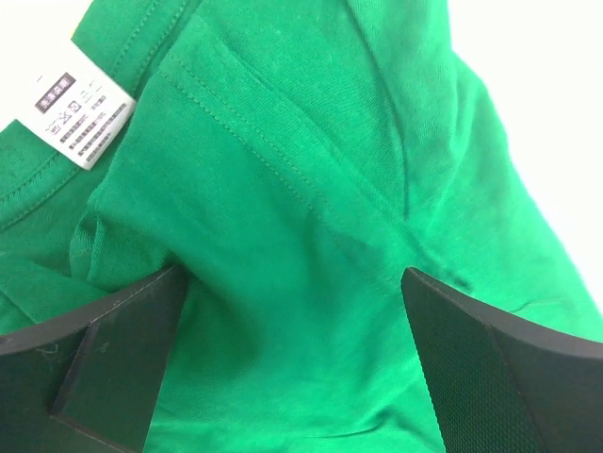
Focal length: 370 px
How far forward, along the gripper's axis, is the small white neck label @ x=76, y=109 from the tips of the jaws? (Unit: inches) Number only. 1.2
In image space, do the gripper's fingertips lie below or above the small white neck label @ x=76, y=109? below
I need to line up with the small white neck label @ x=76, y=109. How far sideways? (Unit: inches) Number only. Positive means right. -2.9
